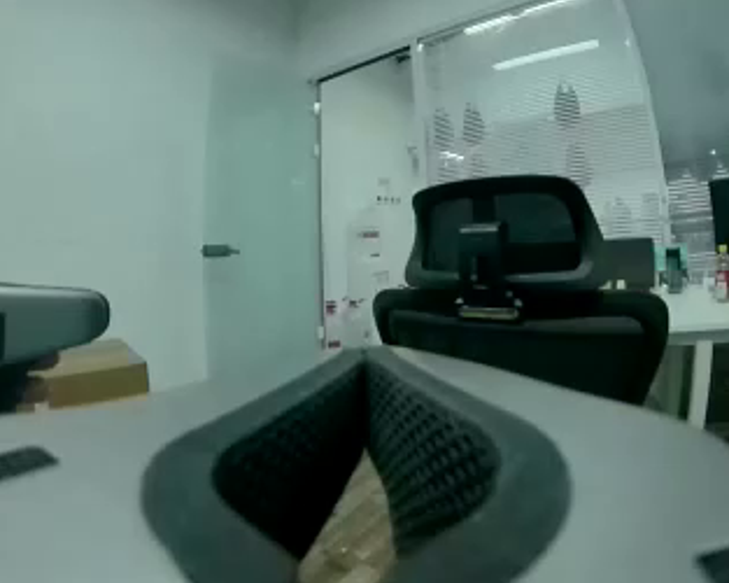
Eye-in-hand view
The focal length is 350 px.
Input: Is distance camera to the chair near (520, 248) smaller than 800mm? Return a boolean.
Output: True
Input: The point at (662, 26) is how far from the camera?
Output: About 110.7cm from the camera.
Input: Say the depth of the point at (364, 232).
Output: Maybe 338.7cm.
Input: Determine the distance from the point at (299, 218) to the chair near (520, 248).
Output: Just about 223.4cm.
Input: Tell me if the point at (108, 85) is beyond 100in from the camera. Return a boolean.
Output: False
